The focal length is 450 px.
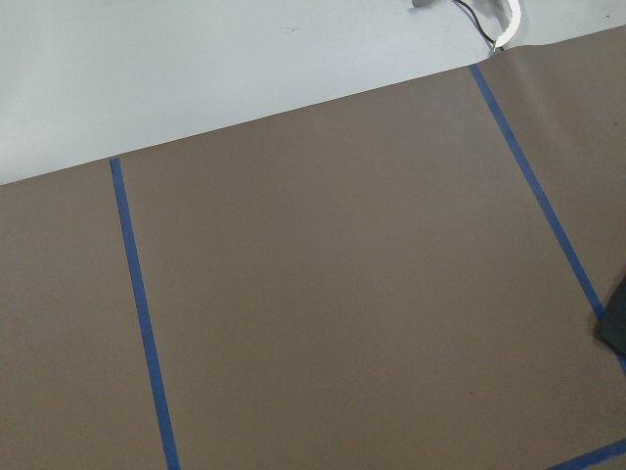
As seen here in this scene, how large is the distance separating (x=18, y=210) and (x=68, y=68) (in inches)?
10.82

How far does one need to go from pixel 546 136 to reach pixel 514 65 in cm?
9.3

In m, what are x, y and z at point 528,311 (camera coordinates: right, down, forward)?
(0.199, 0.069, 0.421)

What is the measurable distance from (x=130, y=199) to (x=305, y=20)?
38.3 centimetres

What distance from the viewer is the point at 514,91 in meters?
0.500

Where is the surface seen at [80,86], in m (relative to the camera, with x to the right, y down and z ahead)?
(-0.315, -0.204, 0.615)

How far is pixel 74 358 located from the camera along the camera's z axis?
402 mm

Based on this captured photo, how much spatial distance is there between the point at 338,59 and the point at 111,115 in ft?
1.037

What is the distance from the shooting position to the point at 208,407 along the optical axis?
1.282 ft

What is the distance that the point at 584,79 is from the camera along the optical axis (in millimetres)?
506

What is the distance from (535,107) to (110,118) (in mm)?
520

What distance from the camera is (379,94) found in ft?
1.628

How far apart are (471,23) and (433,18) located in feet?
0.183

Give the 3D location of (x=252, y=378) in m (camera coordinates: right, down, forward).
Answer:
(-0.053, 0.123, 0.399)

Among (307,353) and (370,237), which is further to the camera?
(370,237)

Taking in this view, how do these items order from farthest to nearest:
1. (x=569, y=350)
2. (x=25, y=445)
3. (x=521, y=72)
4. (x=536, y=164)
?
(x=521, y=72), (x=536, y=164), (x=569, y=350), (x=25, y=445)

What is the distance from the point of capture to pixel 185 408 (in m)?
0.390

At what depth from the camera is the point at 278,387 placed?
0.397m

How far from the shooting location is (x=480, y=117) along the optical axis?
48.9 cm

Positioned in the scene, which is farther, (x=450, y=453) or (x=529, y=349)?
(x=529, y=349)

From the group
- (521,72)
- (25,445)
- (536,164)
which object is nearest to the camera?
(25,445)

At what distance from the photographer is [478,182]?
0.464 meters
